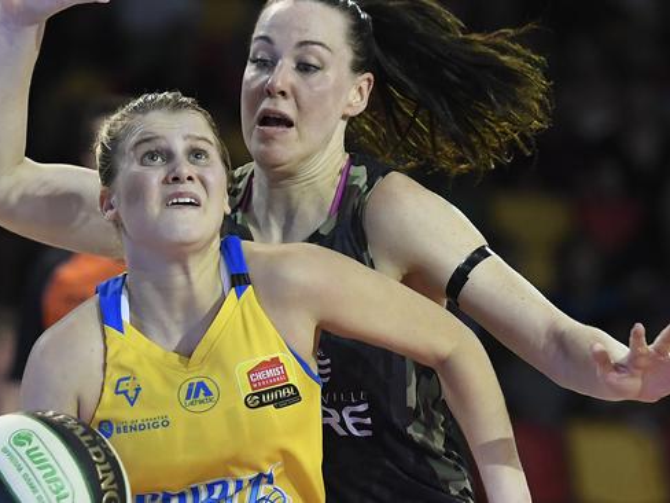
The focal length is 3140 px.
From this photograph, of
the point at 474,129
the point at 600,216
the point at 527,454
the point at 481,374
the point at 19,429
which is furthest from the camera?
the point at 600,216

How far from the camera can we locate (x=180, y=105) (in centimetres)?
628

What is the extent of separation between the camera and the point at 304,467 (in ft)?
19.5

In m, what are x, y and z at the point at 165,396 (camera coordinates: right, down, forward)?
(-0.31, 0.27, 5.80)

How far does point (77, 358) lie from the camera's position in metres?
5.92

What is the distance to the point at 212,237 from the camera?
6.09 m

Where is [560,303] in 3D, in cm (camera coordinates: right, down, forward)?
(120, 27, 1668)

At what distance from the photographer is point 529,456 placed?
14.9 metres

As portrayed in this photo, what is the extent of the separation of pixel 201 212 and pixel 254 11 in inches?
519

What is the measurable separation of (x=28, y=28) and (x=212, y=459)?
1372mm

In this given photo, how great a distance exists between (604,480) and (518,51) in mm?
7374

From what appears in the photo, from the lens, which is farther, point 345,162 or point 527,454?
point 527,454

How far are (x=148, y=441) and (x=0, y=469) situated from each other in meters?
0.51

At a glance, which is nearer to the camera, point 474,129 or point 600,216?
point 474,129

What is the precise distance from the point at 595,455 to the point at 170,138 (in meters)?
9.37

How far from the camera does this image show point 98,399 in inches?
231

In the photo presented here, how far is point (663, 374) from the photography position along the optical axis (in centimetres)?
626

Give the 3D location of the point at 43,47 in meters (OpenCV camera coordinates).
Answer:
(-1.54, -1.08, 16.59)

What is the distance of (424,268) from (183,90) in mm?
9809

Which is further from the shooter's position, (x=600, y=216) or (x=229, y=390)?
(x=600, y=216)

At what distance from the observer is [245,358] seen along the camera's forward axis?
232 inches

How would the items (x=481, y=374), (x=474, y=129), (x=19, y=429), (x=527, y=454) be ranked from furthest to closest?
(x=527, y=454)
(x=474, y=129)
(x=481, y=374)
(x=19, y=429)

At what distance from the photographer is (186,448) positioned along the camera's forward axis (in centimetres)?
574
